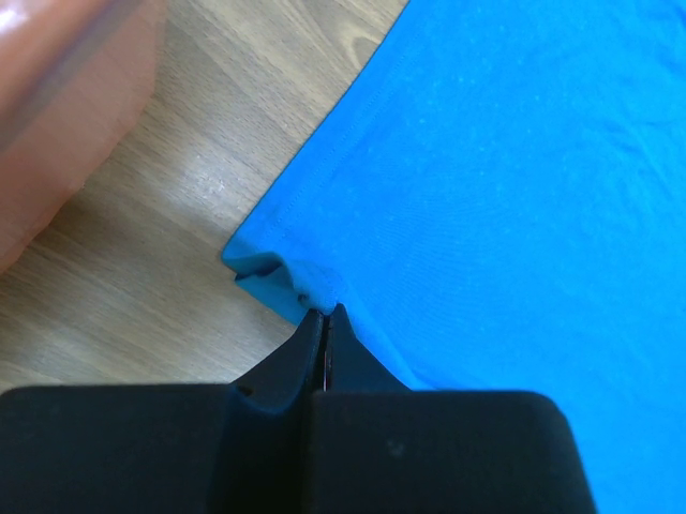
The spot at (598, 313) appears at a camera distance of 31.0 centimeters.
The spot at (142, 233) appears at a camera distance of 19.3 centimeters.
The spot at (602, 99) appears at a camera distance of 29.1 centimeters.
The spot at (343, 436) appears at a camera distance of 3.1 centimeters.
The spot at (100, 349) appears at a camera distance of 19.1 centimeters.
